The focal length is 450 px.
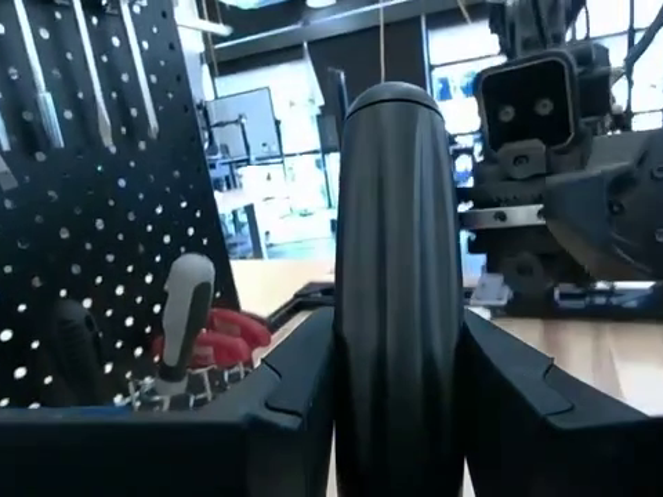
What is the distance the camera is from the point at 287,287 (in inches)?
34.85

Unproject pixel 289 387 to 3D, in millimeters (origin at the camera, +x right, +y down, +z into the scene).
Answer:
(-6, 21, 67)

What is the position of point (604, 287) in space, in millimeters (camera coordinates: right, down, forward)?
(370, 53, 587)

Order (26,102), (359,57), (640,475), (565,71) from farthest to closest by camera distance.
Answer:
1. (359,57)
2. (26,102)
3. (565,71)
4. (640,475)

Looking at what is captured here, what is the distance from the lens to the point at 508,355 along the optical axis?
7.6 cm

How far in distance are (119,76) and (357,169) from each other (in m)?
0.31

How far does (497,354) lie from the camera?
77 mm

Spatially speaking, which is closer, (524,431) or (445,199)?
(524,431)

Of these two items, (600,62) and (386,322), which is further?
(600,62)

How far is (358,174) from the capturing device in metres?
0.09

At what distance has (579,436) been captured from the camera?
49 millimetres

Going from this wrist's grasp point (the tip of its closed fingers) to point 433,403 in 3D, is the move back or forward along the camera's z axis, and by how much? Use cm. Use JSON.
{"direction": "back", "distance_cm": 3.1}

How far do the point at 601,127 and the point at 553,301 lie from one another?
429 mm

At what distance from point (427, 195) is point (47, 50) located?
30.8 centimetres

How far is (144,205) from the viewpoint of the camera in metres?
0.35

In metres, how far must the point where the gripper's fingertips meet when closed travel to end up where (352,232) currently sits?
0.03

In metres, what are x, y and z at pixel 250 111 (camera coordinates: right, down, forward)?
(-0.858, -1.469, 4.838)

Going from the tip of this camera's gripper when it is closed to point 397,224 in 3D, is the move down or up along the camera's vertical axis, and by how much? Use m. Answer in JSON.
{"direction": "up", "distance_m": 0.025}

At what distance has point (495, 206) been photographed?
22.0 cm

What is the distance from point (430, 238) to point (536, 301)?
58.3 centimetres

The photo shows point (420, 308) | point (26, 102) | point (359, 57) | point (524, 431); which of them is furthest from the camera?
point (359, 57)

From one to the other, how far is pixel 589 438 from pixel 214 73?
5767mm

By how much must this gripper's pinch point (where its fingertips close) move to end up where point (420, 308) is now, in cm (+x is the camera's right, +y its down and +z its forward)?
(0.1, -0.9, -2.8)

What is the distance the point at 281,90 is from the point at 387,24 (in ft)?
4.43

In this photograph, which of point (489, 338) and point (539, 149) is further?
point (539, 149)

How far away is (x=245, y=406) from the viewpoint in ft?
0.20

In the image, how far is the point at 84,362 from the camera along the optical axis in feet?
0.88
